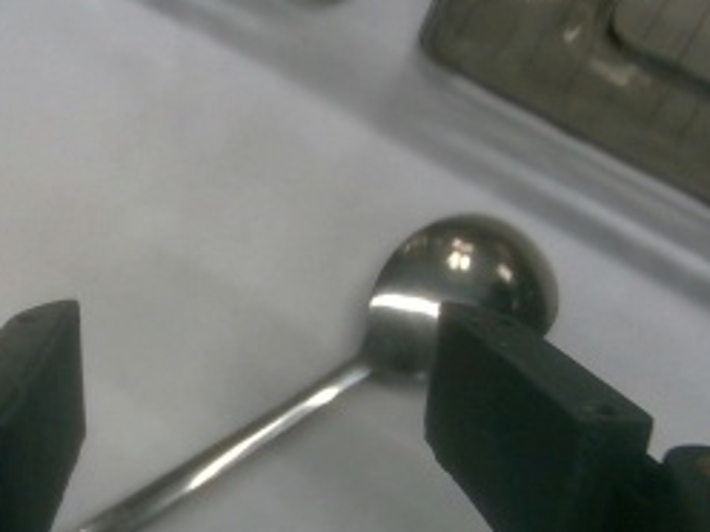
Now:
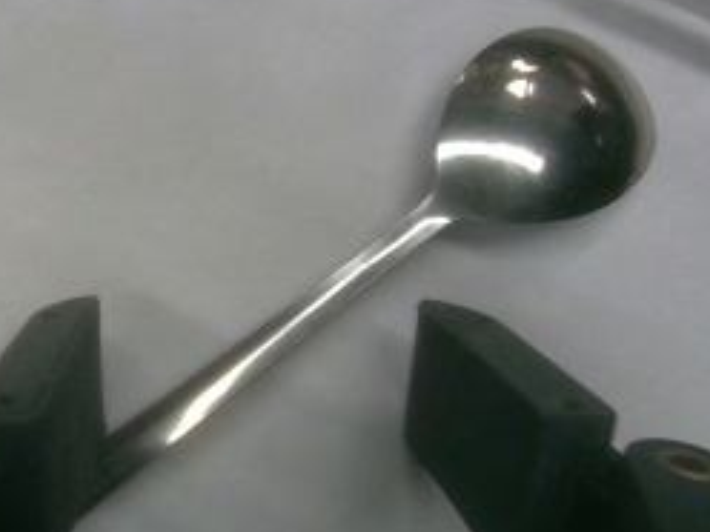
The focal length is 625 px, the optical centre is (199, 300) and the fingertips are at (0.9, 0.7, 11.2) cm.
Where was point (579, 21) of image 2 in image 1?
[506, 208]
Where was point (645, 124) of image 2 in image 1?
[551, 297]
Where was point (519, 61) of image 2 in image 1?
[451, 237]
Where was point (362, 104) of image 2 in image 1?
[320, 263]
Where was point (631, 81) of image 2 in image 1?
[543, 261]
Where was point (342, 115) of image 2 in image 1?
[303, 271]
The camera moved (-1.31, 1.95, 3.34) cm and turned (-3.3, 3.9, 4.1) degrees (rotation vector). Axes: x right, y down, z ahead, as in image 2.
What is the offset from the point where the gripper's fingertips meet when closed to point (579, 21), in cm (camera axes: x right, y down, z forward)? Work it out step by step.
Same point in image 1: (506, 208)
Lens distortion: small
With the camera's turn undone = (506, 208) rotated by (3.3, -3.9, -4.1) degrees = (449, 154)
Disparity in y = 154 - 21 = 133 px
Pixels from centre = 154 - 300 = -146 px
Depth = (focal length * move down - pixels from centre * move ahead) / disparity = (625 * 1.95 - (-146) * 3.34) / 133 = (1218.75 - (-487.64)) / 133 = 1706.39 / 133 = 12.8 cm
Right of the camera = (x - centre x) * depth / focal length = (579 - 199) * 12.8 / 625 = 7.8 cm
Down from the camera = (y - centre y) * depth / focal length = (21 - 300) * 12.8 / 625 = -5.7 cm
From the fingertips = (right, down, depth) - fingertips = (7.8, -5.7, 12.8) - (0.9, 0.7, 11.2) = (6.9, -6.4, 1.6) cm
Between the fingers? no
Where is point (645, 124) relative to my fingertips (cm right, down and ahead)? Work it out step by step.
Same point in image 1: (551, 297)
Lens distortion: small
With the camera's turn undone = (551, 297) rotated by (3.3, -3.9, -4.1) degrees = (496, 239)
Disparity in x = 496 - 645 = -149 px
Pixels from centre = 496 - 199 = 297 px
Depth = (focal length * move right - pixels from centre * move ahead) / disparity = (625 * (-1.31) - 297 * 3.34) / (-149) = (-818.75 - 991.98) / (-149) = -1810.73 / (-149) = 12.2 cm
Right of the camera = (x - centre x) * depth / focal length = (645 - 199) * 12.2 / 625 = 8.7 cm
Down from the camera = (y - centre y) * depth / focal length = (124 - 300) * 12.2 / 625 = -3.4 cm
From the fingertips = (right, down, depth) - fingertips = (8.7, -3.4, 12.2) - (0.9, 0.7, 11.2) = (7.8, -4.1, 1.0) cm
Between the fingers? no
